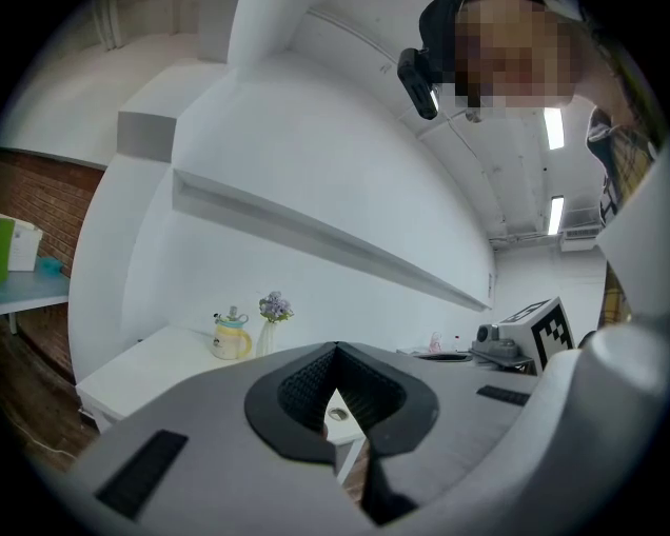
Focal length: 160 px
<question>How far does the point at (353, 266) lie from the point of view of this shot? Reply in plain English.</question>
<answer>About 109.1 cm from the camera.</answer>
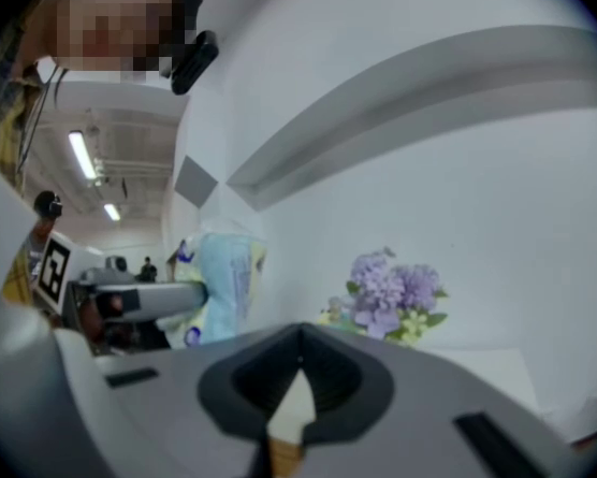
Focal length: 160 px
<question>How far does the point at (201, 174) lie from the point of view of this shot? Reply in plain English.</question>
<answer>About 69.8 cm from the camera.</answer>
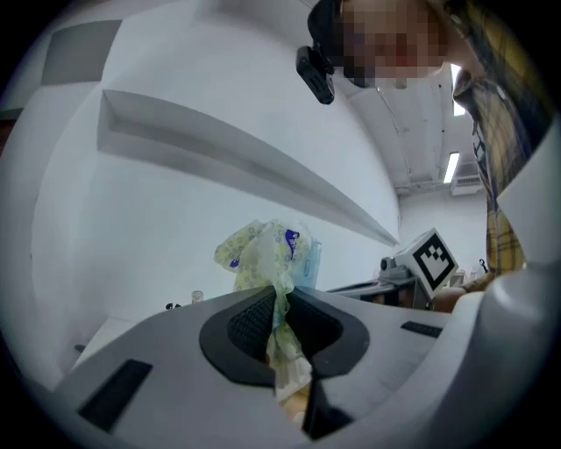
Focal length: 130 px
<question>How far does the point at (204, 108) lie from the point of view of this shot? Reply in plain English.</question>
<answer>About 30.0 cm from the camera.</answer>
